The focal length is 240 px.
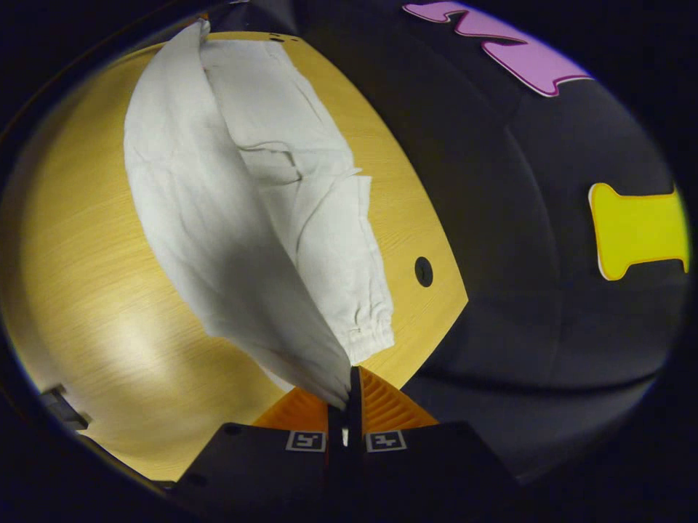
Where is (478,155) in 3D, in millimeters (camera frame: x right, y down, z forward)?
(225, -208, 317)

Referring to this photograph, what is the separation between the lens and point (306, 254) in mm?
243

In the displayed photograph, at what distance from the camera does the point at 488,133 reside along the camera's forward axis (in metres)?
0.27

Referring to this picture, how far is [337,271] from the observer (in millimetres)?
263

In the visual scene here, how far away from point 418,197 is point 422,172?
76 millimetres

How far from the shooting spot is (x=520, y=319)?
35.3 centimetres

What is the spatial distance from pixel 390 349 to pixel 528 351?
32.2cm

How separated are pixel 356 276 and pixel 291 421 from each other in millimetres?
215

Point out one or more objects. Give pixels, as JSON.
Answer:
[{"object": "white trousers", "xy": [253, 240]}]

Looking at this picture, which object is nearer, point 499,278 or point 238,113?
point 238,113

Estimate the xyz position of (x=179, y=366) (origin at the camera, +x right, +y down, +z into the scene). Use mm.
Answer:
(-138, 97, 133)

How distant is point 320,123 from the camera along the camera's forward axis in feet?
1.04

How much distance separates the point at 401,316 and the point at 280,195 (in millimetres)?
246

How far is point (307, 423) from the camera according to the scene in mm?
74

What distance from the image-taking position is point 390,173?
39.7 centimetres

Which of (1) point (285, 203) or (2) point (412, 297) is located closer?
(1) point (285, 203)

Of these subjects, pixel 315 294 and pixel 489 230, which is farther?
pixel 489 230

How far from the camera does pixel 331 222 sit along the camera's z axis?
27.4cm
